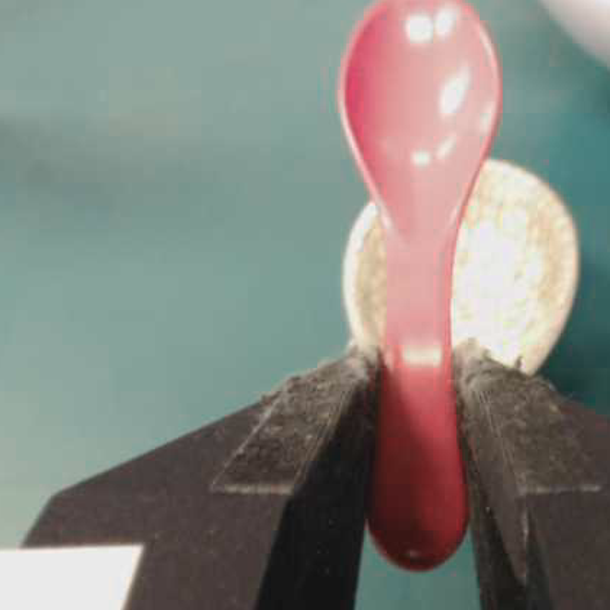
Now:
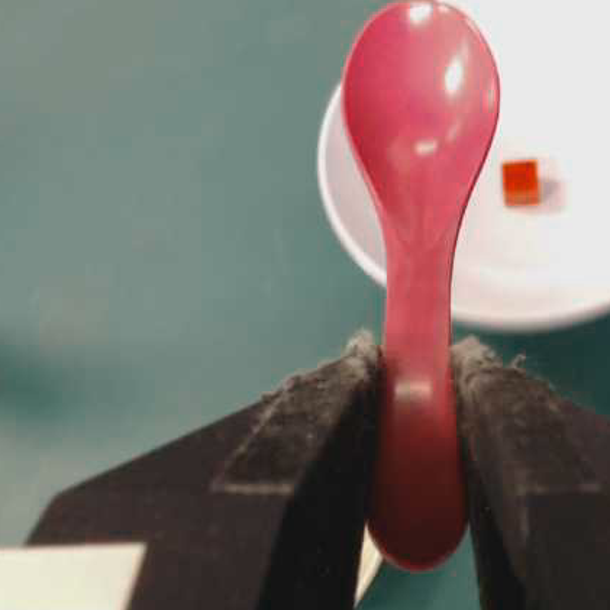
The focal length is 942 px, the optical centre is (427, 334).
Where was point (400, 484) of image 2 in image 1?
moved
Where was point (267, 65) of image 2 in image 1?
out of view
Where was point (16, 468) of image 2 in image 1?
[76, 254]
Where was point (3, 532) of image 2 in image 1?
[50, 313]
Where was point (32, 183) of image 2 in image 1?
[136, 7]
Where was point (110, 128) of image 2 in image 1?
out of view
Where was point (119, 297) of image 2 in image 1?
[224, 106]
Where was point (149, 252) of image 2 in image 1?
[264, 69]
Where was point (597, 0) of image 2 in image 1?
out of view
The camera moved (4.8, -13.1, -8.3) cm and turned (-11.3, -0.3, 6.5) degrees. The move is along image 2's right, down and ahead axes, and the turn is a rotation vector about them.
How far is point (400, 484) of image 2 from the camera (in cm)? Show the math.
Match in image 1: it moved, so can't triangulate
Depth ≈ 15.5 cm
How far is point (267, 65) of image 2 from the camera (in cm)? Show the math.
Match in image 1: out of view, so can't triangulate
Depth ≈ 47.1 cm
